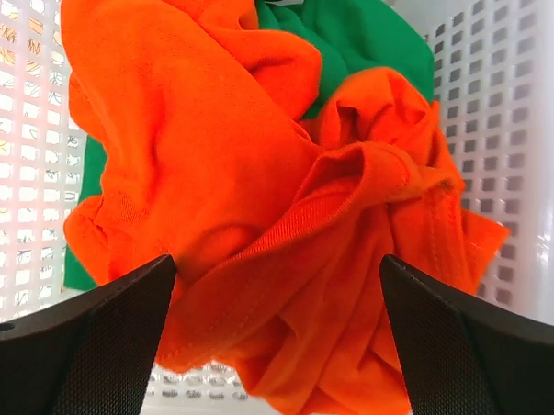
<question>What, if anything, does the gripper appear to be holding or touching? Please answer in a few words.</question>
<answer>Possibly the orange-red fabric; contact is unclear.</answer>
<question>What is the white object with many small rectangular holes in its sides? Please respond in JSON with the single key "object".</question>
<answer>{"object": "basket"}</answer>
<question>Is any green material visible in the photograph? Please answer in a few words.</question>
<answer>Yes, green material is visible.</answer>
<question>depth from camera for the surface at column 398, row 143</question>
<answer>The camera is 16.8 cm from the surface at column 398, row 143.</answer>
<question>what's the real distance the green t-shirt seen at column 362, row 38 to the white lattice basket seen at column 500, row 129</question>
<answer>The distance is about 8.5 cm.</answer>
